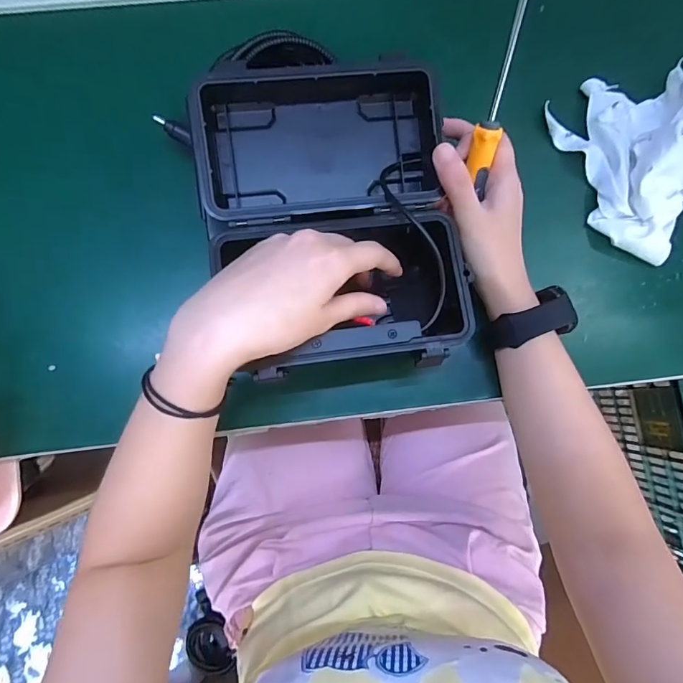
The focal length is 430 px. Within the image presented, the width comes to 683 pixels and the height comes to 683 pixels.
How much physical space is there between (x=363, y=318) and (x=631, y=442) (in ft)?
2.66

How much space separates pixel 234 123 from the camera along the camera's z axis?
0.33 m

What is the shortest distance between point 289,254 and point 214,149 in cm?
13.3

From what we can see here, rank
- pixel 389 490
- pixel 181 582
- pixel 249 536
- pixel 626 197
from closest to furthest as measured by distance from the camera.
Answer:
pixel 181 582
pixel 626 197
pixel 249 536
pixel 389 490

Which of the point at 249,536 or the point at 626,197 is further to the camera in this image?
the point at 249,536

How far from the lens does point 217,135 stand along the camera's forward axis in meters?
0.33

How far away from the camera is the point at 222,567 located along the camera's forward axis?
1.608 ft

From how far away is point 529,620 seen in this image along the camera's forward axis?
43.1 centimetres

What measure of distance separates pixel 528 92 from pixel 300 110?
0.23 m

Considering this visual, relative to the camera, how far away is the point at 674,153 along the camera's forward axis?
352 millimetres

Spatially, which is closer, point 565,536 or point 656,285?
point 565,536

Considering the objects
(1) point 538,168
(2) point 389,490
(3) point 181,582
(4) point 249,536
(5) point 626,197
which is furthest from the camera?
(2) point 389,490

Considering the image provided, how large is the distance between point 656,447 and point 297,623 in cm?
72.6

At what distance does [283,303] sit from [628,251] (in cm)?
32.6

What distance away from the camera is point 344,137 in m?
0.34

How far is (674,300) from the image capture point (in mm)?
391

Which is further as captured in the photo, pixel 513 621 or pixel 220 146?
pixel 513 621

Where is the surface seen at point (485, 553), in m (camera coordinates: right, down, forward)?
(0.150, 0.221, 0.441)

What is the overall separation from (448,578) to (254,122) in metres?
0.44

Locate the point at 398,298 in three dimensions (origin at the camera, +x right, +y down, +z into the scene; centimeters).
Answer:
(5.4, -4.1, 41.1)

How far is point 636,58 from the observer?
16.37 inches

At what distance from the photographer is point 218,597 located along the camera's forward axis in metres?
0.49

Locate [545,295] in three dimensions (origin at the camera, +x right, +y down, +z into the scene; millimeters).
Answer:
(165, -37, 346)
